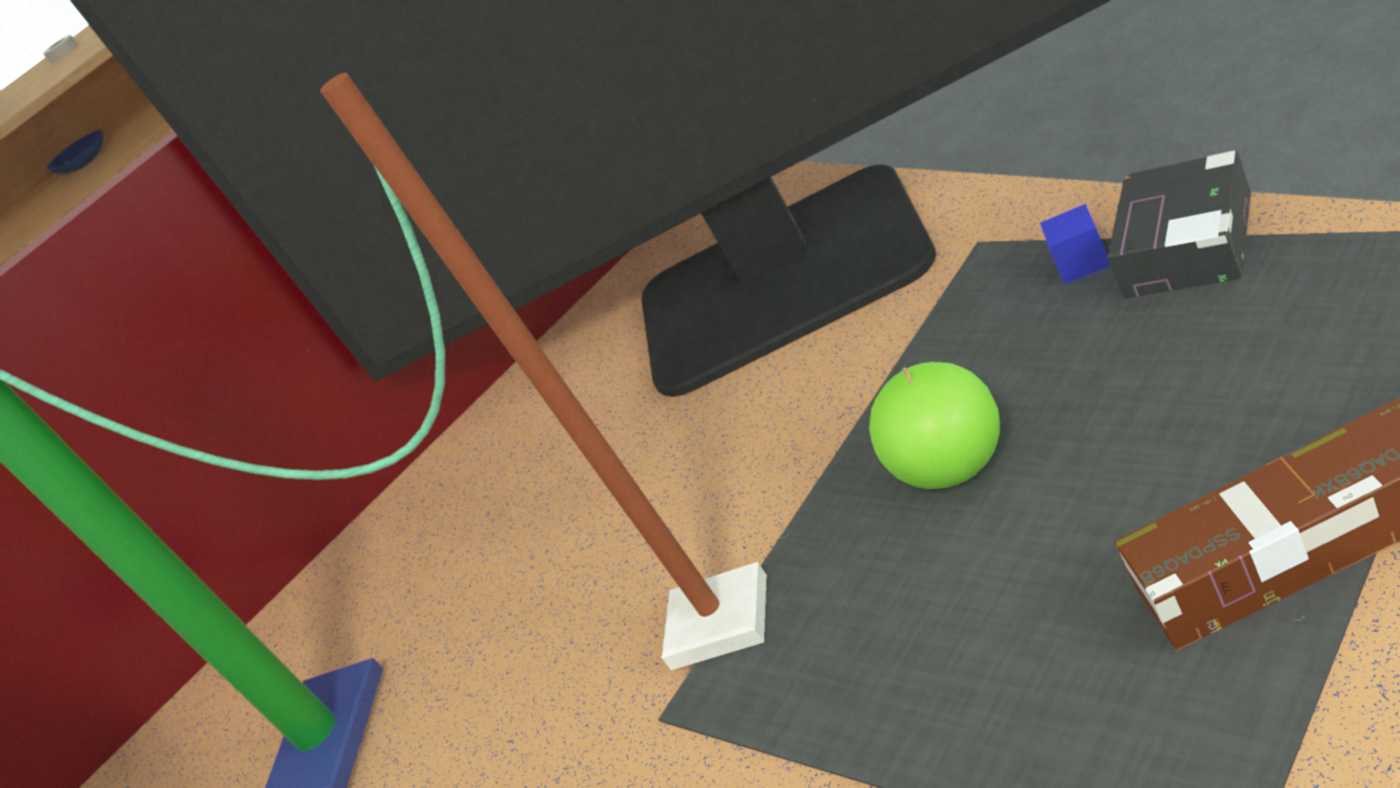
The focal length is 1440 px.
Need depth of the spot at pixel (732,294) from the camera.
about 1068 millimetres

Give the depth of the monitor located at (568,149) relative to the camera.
about 990 millimetres

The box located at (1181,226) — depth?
about 830 millimetres

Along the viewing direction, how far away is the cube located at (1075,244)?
about 881 millimetres

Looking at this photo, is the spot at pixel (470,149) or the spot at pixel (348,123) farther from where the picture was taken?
the spot at pixel (470,149)

